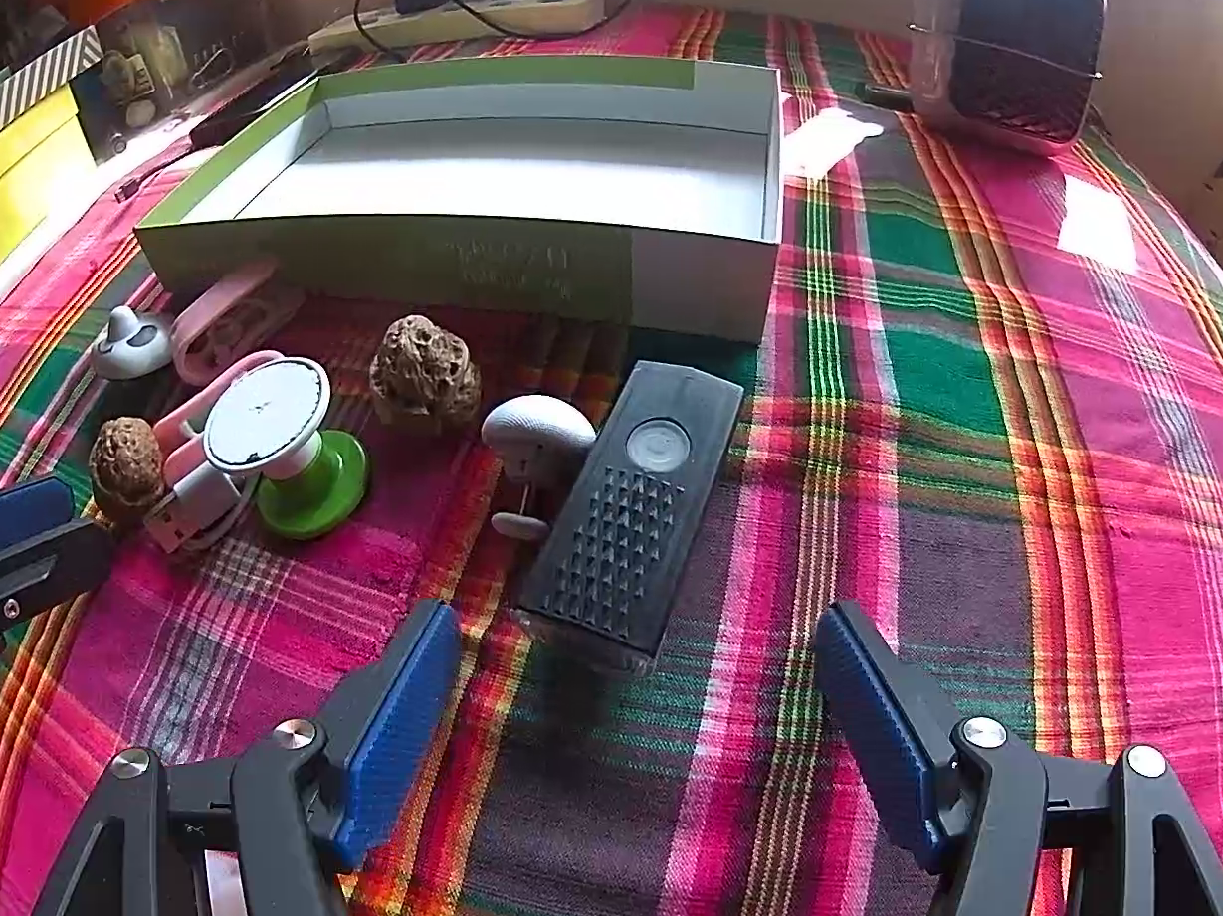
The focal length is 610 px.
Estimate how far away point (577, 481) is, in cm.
12.0
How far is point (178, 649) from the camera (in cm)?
11.5
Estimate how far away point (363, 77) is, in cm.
25.4
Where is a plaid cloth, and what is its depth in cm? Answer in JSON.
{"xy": [1021, 426], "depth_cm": 15.5}
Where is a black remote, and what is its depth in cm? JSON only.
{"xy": [595, 596], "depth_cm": 10.5}
